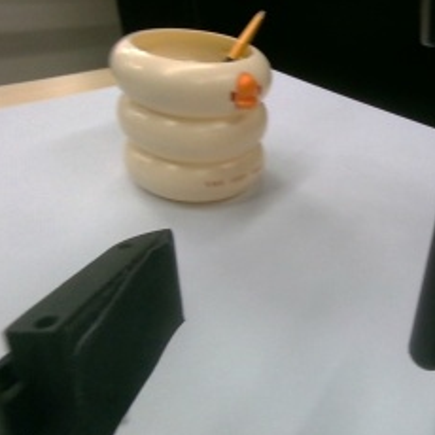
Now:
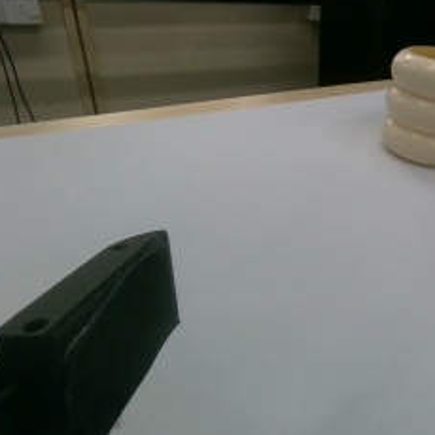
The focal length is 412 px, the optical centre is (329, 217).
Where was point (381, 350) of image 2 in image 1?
out of view
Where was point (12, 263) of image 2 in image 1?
out of view
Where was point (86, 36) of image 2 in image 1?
out of view
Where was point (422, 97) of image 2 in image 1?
[163, 113]
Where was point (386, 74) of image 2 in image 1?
hidden
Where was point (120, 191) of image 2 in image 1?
out of view
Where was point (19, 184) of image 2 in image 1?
out of view
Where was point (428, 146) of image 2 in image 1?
[188, 179]
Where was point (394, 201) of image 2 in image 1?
hidden
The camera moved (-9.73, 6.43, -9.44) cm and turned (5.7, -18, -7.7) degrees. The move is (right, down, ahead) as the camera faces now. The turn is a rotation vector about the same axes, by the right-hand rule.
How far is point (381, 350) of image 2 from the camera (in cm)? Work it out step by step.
Same point in image 1: out of view, so can't triangulate
Depth ≈ 20.9 cm
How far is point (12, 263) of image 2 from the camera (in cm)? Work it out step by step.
Same point in image 1: out of view, so can't triangulate
Depth ≈ 23.4 cm
